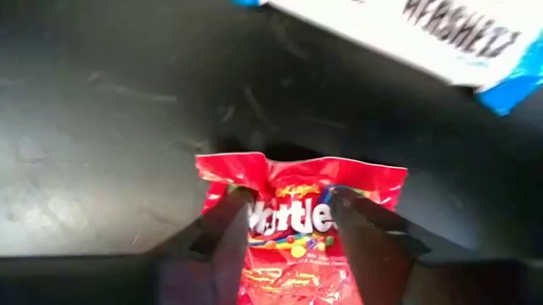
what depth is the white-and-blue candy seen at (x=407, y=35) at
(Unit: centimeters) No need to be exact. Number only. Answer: 7
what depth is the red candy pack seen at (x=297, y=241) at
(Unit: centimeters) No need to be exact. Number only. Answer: 10
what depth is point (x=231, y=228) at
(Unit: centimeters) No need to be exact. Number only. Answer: 7
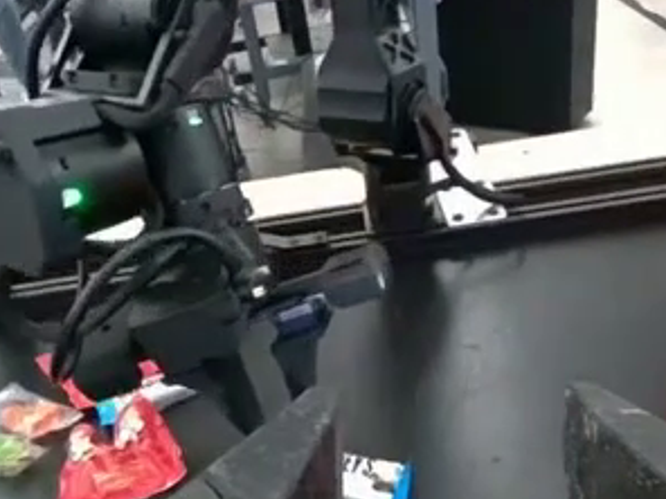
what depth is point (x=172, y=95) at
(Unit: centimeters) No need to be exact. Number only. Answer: 35
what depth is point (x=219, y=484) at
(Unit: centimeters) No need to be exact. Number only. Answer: 7
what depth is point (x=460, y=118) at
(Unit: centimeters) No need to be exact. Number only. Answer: 292
